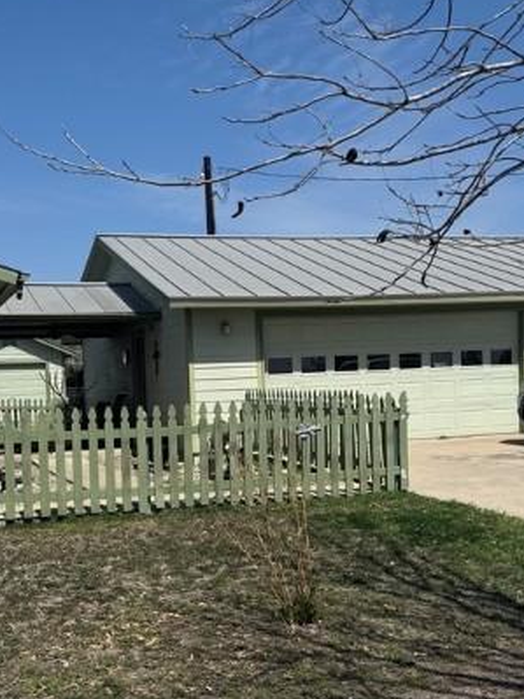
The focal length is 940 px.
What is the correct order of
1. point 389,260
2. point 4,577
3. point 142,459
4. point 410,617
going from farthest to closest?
point 389,260
point 142,459
point 4,577
point 410,617

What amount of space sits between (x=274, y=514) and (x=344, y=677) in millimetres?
5015

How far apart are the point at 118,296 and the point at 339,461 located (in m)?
10.8

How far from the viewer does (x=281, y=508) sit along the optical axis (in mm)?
9673

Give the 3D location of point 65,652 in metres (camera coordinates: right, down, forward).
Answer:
(-1.10, 1.71, 5.08)

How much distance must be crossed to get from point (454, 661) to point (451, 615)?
0.89 meters

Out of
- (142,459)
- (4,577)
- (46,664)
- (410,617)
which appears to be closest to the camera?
(46,664)

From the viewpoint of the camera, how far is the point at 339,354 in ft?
62.0

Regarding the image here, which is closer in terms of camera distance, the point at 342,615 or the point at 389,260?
the point at 342,615

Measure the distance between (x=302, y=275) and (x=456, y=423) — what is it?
440 cm

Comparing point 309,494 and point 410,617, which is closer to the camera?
point 410,617

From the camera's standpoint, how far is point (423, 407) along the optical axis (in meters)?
19.4

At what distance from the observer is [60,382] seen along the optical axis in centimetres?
3409

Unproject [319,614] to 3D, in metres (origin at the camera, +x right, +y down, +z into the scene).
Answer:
(0.36, 1.65, 5.76)

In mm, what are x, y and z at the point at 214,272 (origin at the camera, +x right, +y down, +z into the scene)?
(-997, -1573, 19696)

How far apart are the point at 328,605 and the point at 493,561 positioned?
1.85 metres

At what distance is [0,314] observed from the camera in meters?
18.6

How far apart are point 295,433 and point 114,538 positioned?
9.49 feet

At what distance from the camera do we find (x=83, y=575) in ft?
22.8

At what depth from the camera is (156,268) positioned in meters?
19.5

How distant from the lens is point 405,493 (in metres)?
10.9

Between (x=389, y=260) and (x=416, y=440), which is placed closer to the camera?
(x=416, y=440)

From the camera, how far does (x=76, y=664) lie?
488cm
